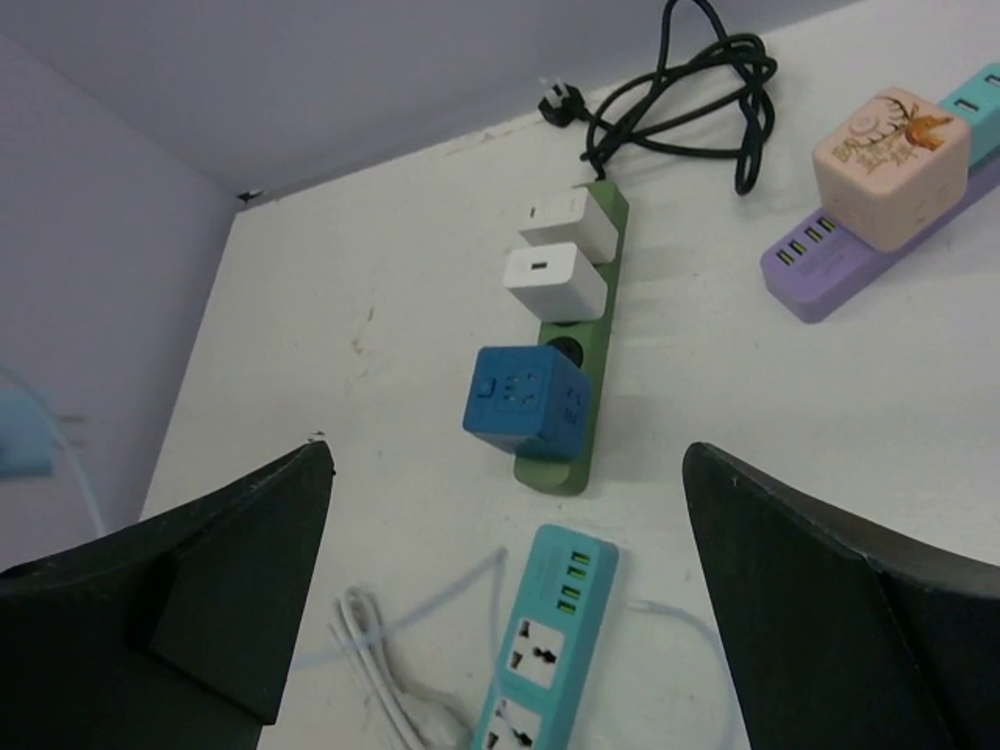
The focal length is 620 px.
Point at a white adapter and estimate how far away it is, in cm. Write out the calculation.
Pixel: (553, 280)
Endpoints: (511, 290), (600, 277)
Apparent size = sqrt((600 - 511)^2 + (290 - 277)^2) = 90 px
Actual size ≈ 6.4 cm
Depth = focal length * actual size / apparent size = 620 * 6.4 / 90 = 44.1 cm
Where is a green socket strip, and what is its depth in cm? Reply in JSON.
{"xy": [553, 477], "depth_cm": 41.8}
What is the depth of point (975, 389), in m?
0.335
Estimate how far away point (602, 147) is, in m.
0.502
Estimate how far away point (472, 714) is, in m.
0.418
